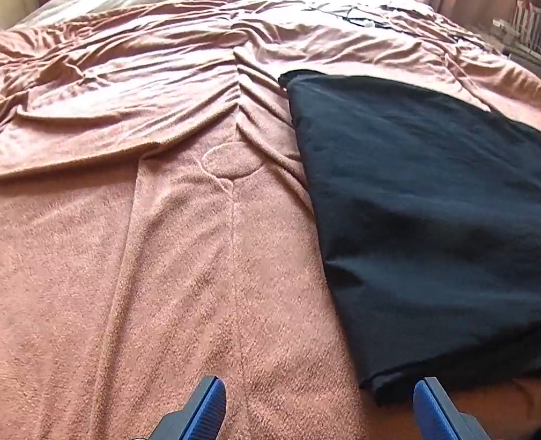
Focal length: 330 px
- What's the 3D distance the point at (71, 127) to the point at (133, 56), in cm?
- 24.2cm
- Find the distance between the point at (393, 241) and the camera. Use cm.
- 19.1cm
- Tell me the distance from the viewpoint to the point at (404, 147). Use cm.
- 25.7cm
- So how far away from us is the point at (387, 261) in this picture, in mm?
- 182mm
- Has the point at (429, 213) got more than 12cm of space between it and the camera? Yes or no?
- Yes
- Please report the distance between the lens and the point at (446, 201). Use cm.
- 21.3cm
